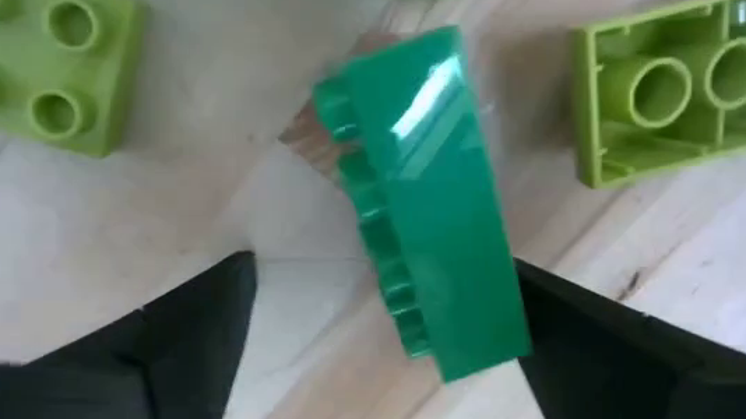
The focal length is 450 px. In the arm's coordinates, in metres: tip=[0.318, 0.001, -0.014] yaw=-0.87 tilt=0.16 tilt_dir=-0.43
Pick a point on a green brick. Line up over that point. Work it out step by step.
Green brick: pixel (16, 39)
Going straight down, the gripper lands at: (378, 273)
Gap right in the picture ≈ -0.068 m
Gap up in the picture ≈ 0.052 m
Picture right, in the arm's axes = (cos(yaw), sin(yaw)) = (cos(-0.87), sin(-0.87)) = (0.645, -0.764)
Picture up, in the arm's axes = (-sin(yaw), cos(yaw)) = (0.764, 0.645)
Move = gap right · picture right + gap up · picture up = -0.068 · (0.645, -0.764) + 0.052 · (0.764, 0.645) = (-0.004, 0.085) m
Target = tip + move = (0.318, 0.001) + (-0.004, 0.085) = (0.314, 0.086) m
Length of the move = √((-0.004)² + 0.085²) = 0.085 m
Lined up to begin with (within 0.02 m)? 0.085 ≥ 0.02, so no
